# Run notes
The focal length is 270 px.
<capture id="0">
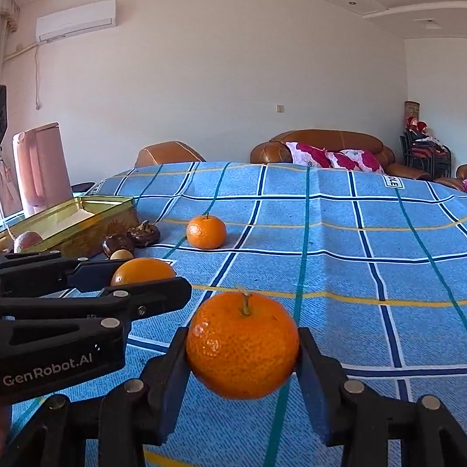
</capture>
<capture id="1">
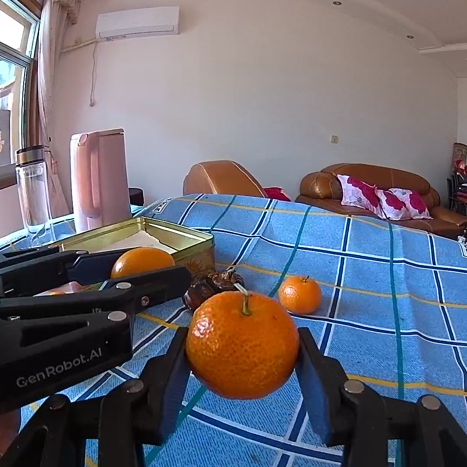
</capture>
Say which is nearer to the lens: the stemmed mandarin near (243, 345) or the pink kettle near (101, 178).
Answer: the stemmed mandarin
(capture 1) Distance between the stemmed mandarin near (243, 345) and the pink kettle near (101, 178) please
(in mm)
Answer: 507mm
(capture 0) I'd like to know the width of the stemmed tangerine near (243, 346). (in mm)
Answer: 43mm
